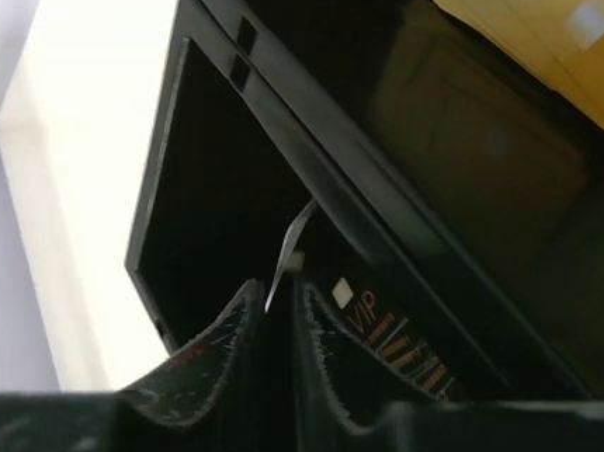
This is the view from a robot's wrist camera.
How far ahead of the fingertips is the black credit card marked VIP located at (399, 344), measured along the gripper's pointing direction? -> 0.8 centimetres
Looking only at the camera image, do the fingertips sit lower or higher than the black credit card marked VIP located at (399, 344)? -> Higher
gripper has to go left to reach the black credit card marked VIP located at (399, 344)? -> No
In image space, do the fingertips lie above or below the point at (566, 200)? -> Below
